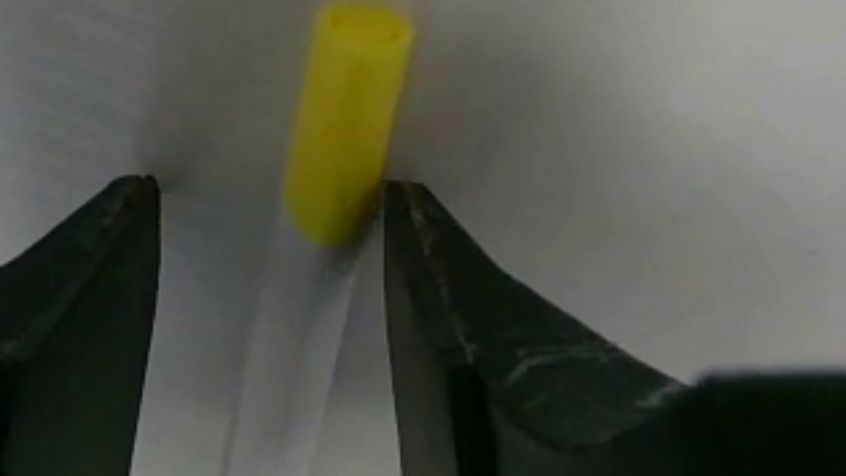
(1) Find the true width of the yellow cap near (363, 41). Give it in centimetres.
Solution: Around 1.3 cm.
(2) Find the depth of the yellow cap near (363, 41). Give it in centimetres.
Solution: Around 13.1 cm.
